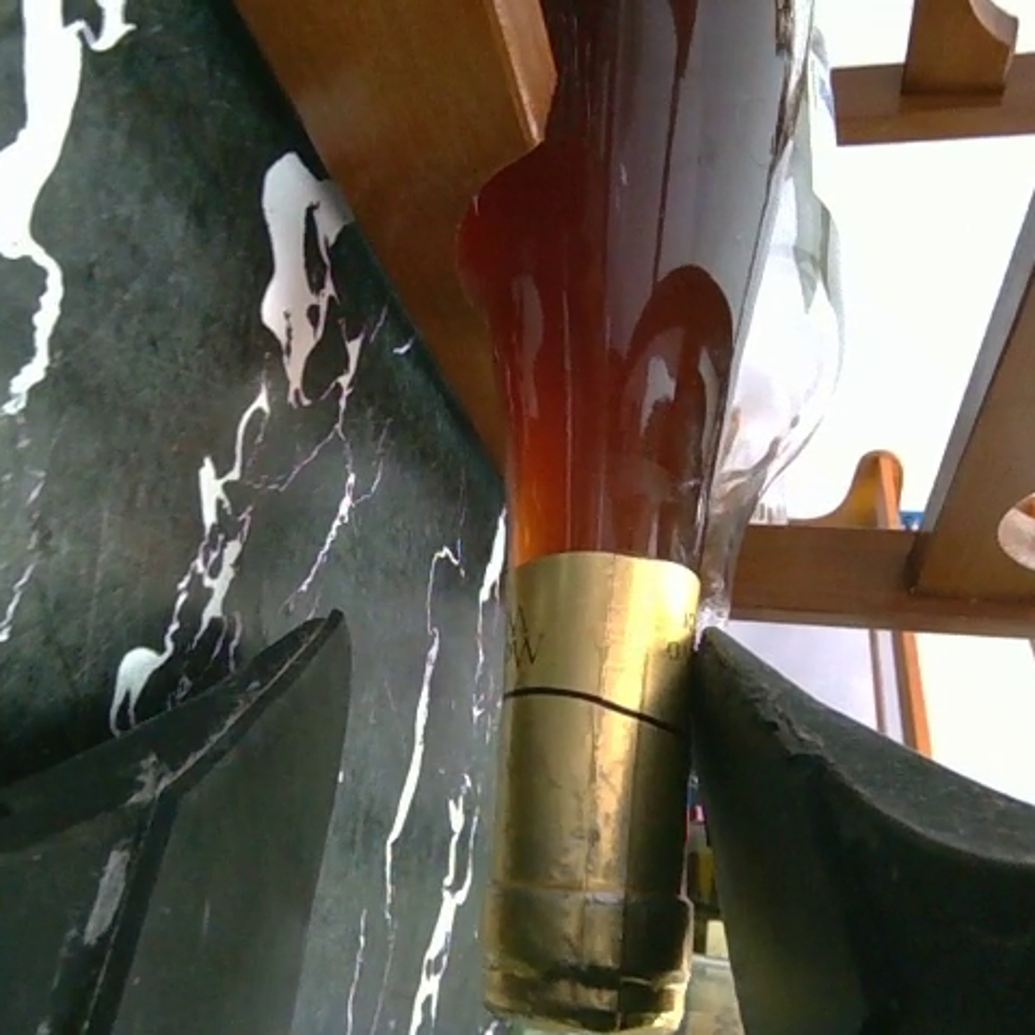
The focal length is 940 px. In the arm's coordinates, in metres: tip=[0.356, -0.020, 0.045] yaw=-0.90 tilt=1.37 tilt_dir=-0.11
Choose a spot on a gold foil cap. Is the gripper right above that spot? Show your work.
Gold foil cap: pixel (590, 912)
Where the gripper would land: (300, 624)
Gap right in the picture ≈ -0.030 m, after correcting for the viewing angle (in raw pixels, the point is right of the landing spot)
Gap up in the picture ≈ -0.027 m
Picture right, in the arm's axes = (cos(yaw), sin(yaw)) = (cos(-0.90), sin(-0.90)) = (0.622, -0.783)
Picture up, in the arm's axes = (-sin(yaw), cos(yaw)) = (0.783, 0.622)
Move = gap right × picture right + gap up × picture up = -0.030 × (0.622, -0.783) + (-0.027) × (0.783, 0.622) = (-0.040, 0.007) m
Target = tip + move = (0.356, -0.020) + (-0.040, 0.007) = (0.316, -0.013) m
Distance to move = √((-0.040)² + 0.007²) = 0.041 m
Lined up (within 0.02 m)? 0.041 ≥ 0.02, so no
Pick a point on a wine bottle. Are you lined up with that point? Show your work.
Wine bottle: pixel (614, 227)
Where the gripper would land: (300, 624)
Gap right in the picture ≈ 0.001 m
Gap up in the picture ≈ 0.063 m
Picture right, in the arm's axes = (cos(yaw), sin(yaw)) = (cos(-0.90), sin(-0.90)) = (0.622, -0.783)
Picture up, in the arm's axes = (-sin(yaw), cos(yaw)) = (0.783, 0.622)
Move = gap right × picture right + gap up × picture up = 0.001 × (0.622, -0.783) + 0.063 × (0.783, 0.622) = (0.050, 0.038) m
Target = tip + move = (0.356, -0.020) + (0.050, 0.038) = (0.406, 0.018) m
Distance to move = √(0.050² + 0.038²) = 0.063 m
Lined up (within 0.02 m)? 0.063 ≥ 0.02, so no
